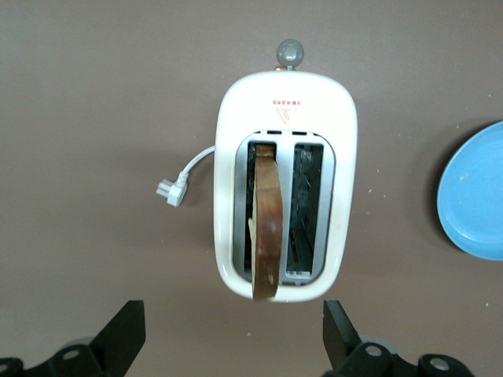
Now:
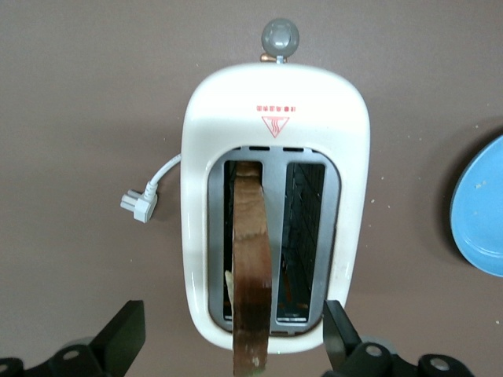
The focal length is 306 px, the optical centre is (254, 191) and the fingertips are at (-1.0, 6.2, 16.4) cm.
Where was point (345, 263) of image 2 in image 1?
[340, 223]
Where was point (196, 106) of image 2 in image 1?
[227, 103]
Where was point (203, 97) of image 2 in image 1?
[233, 96]
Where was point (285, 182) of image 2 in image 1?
[293, 160]
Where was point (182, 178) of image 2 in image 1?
[216, 153]
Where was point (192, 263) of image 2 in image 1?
[221, 223]
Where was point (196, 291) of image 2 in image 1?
[223, 248]
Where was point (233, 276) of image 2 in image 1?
[256, 213]
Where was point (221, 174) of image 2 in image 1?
[245, 152]
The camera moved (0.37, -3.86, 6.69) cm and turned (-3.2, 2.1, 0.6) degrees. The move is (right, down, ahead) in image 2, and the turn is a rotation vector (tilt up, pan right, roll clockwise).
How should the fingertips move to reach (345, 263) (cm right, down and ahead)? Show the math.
Same point in image 1: (340, 223)
Lens distortion: small
Without the rotation = (340, 223) rotated by (3.2, -2.1, -0.6) degrees = (328, 205)
Shift in y = 205 - 263 = -58 px
Pixels from centre = 205 - 191 = 14 px
Depth = (focal length * move down - pixels from centre * move ahead) / shift = (306 * (-3.86) - 14 * 6.69) / (-58) = (-1181.16 - 93.66) / (-58) = -1274.82 / (-58) = 22.0 cm
Right of the camera = (x - centre x) * depth / focal length = (345 - 254) * 22.0 / 306 = 6.5 cm
Down from the camera = (y - centre y) * depth / focal length = (263 - 191) * 22.0 / 306 = 5.2 cm
From the fingertips = (right, down, depth) - fingertips = (6.5, 5.2, 22.0) - (-1.0, 6.2, 16.4) = (7.5, -1.0, 5.6) cm
Would the fingertips close on that exact spot? no
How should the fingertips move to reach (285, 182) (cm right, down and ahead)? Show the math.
Same point in image 1: (293, 160)
Lens distortion: small
Without the rotation = (293, 160) rotated by (3.2, -2.1, -0.6) degrees = (281, 142)
Shift in y = 142 - 182 = -40 px
Pixels from centre = 142 - 191 = -49 px
Depth = (focal length * move down - pixels from centre * move ahead) / shift = (306 * (-3.86) - (-49) * 6.69) / (-40) = (-1181.16 - (-327.81)) / (-40) = -853.35 / (-40) = 21.3 cm
Right of the camera = (x - centre x) * depth / focal length = (285 - 254) * 21.3 / 306 = 2.2 cm
Down from the camera = (y - centre y) * depth / focal length = (182 - 191) * 21.3 / 306 = -0.6 cm
From the fingertips = (right, down, depth) - fingertips = (2.2, -0.6, 21.3) - (-1.0, 6.2, 16.4) = (3.2, -6.8, 4.9) cm
Would the fingertips close on that exact spot? no
